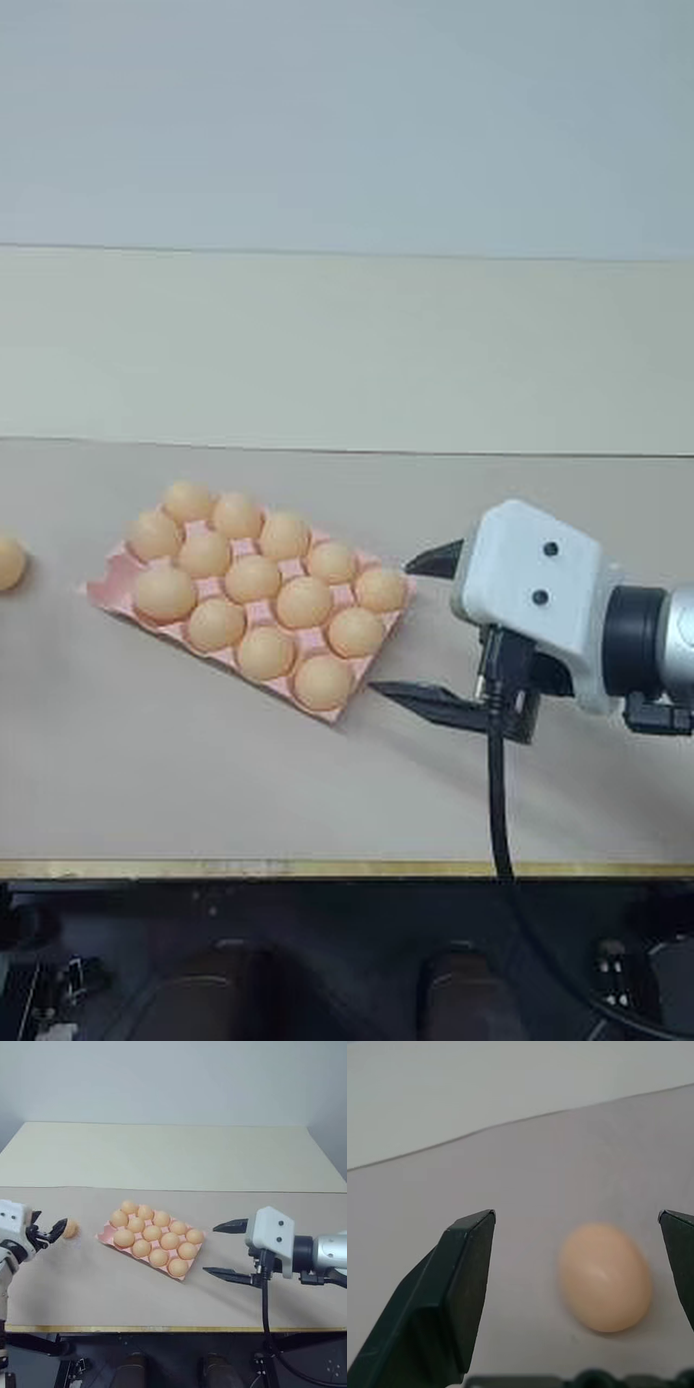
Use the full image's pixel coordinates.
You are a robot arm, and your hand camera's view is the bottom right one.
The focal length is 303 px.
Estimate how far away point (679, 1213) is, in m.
0.100
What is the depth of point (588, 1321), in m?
0.127
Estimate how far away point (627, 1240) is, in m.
0.136
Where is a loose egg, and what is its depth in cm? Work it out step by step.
Pixel: (604, 1275)
Edges: (604, 1224), (604, 1332)
Apparent size = 1332 - 1224 = 108 px
Real size ~ 4.7 cm
Distance from the camera = focal length * real size / apparent size = 303 * 4.7 / 108 = 13.2 cm
